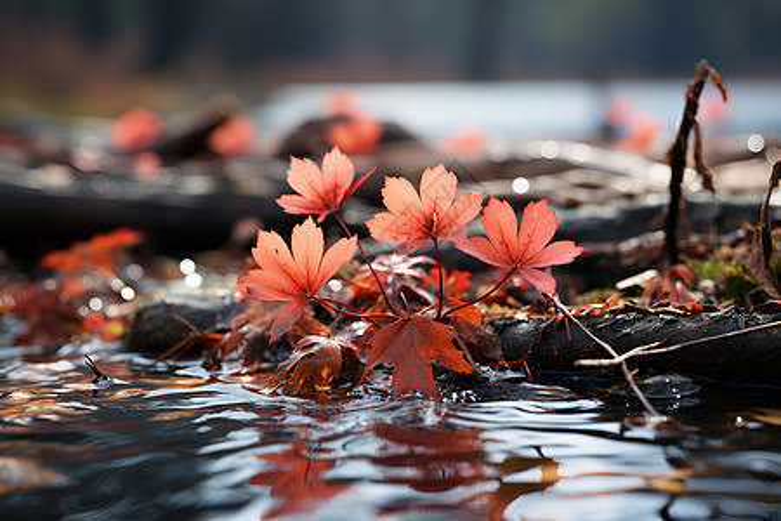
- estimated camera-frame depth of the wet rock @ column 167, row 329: 642 millimeters.
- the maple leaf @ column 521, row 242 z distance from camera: 475 millimeters.
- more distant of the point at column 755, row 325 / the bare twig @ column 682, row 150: The bare twig @ column 682, row 150.
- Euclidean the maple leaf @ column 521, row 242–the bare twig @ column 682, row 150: 147 millimeters.
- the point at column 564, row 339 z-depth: 524 millimeters.
